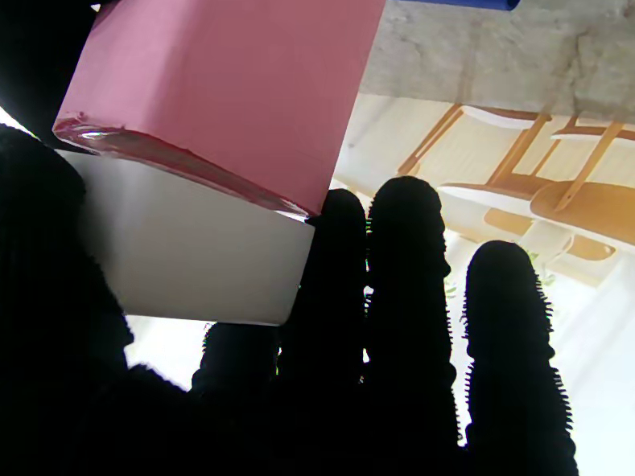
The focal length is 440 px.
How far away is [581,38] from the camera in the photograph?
1.142 ft

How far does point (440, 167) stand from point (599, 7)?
0.335 meters

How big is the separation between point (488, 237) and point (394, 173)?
0.228 m

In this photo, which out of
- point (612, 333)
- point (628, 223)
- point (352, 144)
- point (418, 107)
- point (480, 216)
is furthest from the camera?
point (352, 144)

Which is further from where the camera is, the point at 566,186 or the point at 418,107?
the point at 418,107

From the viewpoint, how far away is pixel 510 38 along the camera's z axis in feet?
1.305

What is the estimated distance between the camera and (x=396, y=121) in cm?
74.4

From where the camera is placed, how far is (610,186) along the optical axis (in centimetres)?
43.4

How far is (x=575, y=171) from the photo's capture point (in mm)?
470

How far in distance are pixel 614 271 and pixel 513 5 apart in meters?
0.239

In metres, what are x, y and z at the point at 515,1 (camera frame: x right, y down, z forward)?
(0.137, -0.164, 0.304)

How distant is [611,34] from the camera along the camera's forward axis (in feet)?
1.072

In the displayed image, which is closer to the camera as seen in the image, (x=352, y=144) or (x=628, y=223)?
(x=628, y=223)

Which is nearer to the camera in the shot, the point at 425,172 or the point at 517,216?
the point at 517,216

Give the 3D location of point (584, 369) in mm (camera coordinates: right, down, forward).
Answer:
(215, 106, 356)

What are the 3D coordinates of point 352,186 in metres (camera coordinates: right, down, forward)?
(0.057, -0.087, 0.735)

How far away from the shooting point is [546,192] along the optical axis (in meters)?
0.476

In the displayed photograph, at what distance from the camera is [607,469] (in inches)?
12.27

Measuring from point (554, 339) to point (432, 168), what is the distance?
326mm

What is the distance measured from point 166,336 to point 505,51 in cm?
77.7

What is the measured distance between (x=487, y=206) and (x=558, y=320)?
0.571 ft

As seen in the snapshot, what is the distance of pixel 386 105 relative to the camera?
784mm

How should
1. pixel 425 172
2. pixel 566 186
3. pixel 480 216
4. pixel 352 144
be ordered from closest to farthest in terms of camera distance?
pixel 566 186, pixel 480 216, pixel 425 172, pixel 352 144
